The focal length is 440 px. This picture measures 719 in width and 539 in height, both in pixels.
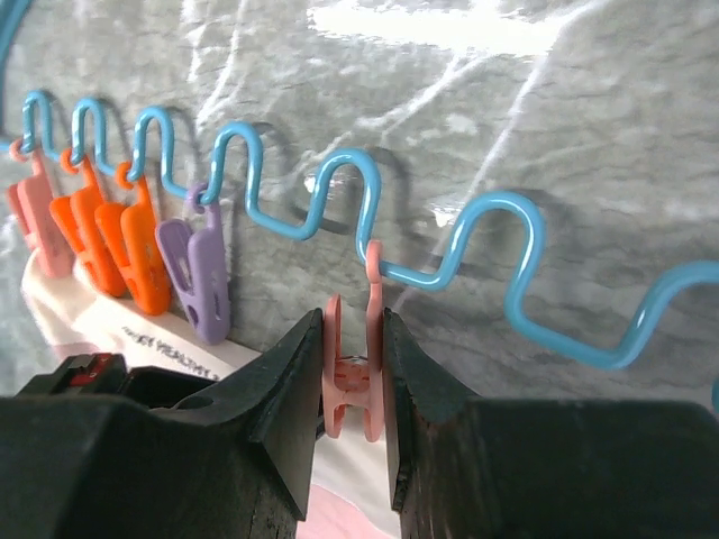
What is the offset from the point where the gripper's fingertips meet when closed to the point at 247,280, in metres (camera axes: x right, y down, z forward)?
(-0.047, -0.013, 0.045)

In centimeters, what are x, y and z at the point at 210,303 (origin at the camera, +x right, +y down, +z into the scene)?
(-6.9, 1.6, 19.3)

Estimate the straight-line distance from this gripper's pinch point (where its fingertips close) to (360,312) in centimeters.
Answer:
1.8

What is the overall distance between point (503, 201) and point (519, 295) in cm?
2.8

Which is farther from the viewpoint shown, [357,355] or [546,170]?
[357,355]

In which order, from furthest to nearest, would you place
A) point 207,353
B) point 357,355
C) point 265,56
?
point 207,353
point 357,355
point 265,56

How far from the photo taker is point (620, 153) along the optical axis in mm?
107

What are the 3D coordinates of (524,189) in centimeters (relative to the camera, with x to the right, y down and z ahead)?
(4.3, -2.1, 12.1)

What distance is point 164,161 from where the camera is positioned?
189 millimetres

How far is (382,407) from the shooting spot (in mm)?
158

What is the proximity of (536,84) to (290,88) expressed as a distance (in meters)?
0.08

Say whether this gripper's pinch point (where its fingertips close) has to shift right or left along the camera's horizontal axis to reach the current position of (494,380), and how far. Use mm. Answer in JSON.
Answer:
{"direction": "right", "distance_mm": 48}

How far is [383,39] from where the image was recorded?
4.98 inches

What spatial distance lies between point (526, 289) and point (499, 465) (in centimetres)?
10.6

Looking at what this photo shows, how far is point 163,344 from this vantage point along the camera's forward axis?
23.7 cm

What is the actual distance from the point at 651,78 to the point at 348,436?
15.7 centimetres

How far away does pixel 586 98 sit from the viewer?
106mm

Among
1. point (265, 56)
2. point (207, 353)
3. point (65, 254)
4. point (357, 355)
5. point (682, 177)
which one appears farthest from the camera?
point (65, 254)

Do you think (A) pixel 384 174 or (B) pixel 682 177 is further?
(A) pixel 384 174

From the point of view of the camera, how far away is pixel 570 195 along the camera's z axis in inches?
4.56

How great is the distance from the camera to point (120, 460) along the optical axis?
0.04 metres

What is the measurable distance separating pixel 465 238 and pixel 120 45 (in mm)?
166

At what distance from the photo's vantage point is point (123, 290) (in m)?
0.24

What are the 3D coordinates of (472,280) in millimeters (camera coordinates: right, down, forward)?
(33, 4, 139)

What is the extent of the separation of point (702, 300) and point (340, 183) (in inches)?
4.26

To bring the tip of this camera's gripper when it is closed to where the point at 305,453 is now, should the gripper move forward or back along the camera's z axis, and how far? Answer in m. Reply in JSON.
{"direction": "back", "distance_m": 0.042}
